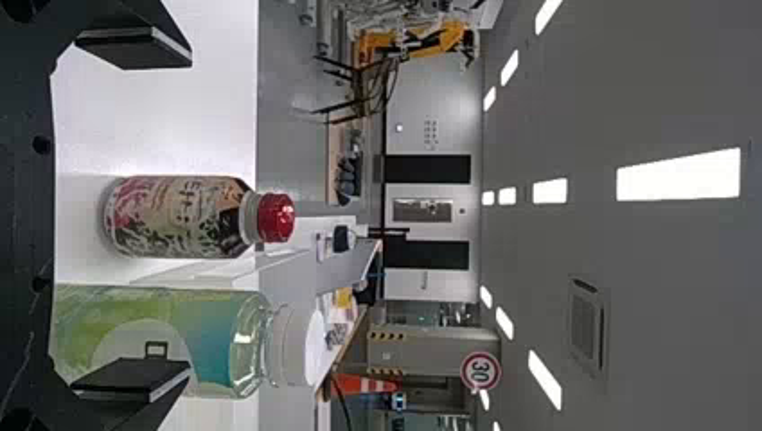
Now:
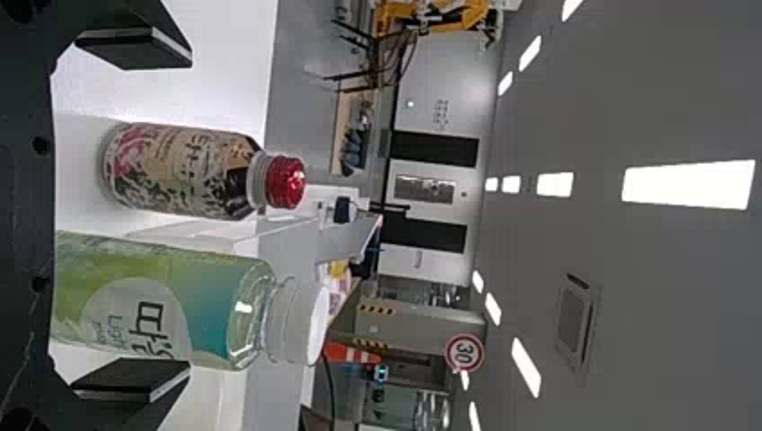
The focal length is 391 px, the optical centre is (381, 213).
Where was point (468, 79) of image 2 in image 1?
[453, 98]
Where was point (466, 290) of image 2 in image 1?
[475, 306]
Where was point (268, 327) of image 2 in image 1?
[267, 355]
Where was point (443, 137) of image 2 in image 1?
[434, 156]
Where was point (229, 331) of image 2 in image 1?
[230, 361]
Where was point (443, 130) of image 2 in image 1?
[433, 149]
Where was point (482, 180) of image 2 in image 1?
[478, 195]
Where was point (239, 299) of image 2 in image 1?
[237, 330]
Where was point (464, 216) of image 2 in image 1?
[465, 232]
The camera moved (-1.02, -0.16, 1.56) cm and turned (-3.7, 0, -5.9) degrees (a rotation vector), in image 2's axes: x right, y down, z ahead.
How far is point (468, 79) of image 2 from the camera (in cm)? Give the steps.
In image 1: (453, 98)
Lens distortion: small
Corrected for the turn = (453, 98) rotated by (3.7, 0, 5.9) degrees = (467, 78)
Parallax in x = 467 − 468 = -1 px, too small to triangulate
Estimated depth ≈ 680.7 cm
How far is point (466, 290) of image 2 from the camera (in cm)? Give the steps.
In image 1: (475, 306)
Lens distortion: small
Corrected for the turn = (475, 306) rotated by (3.7, 0, 5.9) degrees = (465, 289)
Parallax in x = 465 − 466 = -1 px, too small to triangulate
Estimated depth ≈ 735.3 cm
